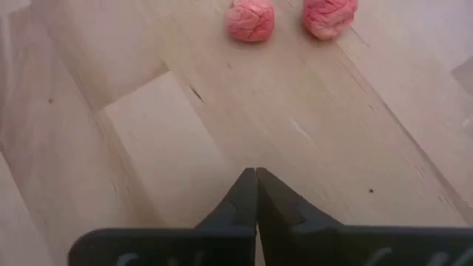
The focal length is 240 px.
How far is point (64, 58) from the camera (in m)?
0.131
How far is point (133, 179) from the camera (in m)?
0.118
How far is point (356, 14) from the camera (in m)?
0.148
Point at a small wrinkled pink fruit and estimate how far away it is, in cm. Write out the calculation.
Position in the image: (250, 13)
Opposite edges: (225, 21), (273, 21)
Size in the image = 273 - 225 = 48 px
Real size ≈ 2.6 cm
Depth = focal length × real size / size in the image = 240 × 2.6 / 48 = 13.0 cm
